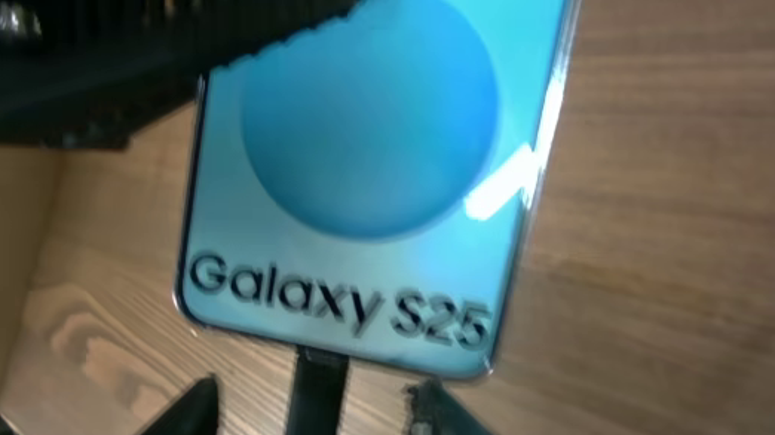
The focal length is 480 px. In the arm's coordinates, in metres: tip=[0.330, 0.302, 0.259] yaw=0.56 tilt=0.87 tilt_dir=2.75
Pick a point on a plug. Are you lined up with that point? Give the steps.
Plug: at (316, 395)
Where the gripper would land if lowered straight down: (554, 361)
Error right in the image ≈ -0.009 m
Error up in the image ≈ -0.001 m
Image right, in the arm's axes = (cos(yaw), sin(yaw)) = (cos(0.56), sin(0.56)) = (0.847, 0.531)
Image up, in the arm's axes = (-sin(yaw), cos(yaw)) = (-0.531, 0.847)
Move = error right * image right + error up * image up = -0.009 * (0.847, 0.531) + (-0.001) * (-0.531, 0.847) = (-0.007, -0.006) m
Goal = tip + move = (0.330, 0.302) + (-0.007, -0.006) = (0.323, 0.296) m
Length of the move = sqrt((-0.007)^2 + (-0.006)^2) = 0.009 m
Lined up (within 0.02 m)? 0.009 < 0.02, so yes
